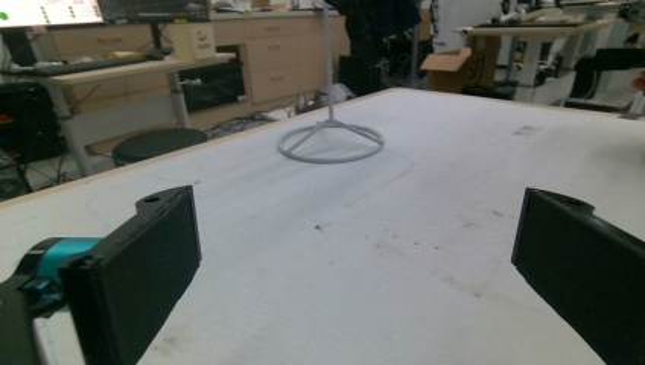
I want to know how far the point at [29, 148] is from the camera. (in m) 2.105 m
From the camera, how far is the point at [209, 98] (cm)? 273.0 cm
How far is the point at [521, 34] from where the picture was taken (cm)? 164.6 cm
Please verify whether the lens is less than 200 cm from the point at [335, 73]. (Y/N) N
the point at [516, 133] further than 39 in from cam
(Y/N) N
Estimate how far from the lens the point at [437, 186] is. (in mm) 313 mm
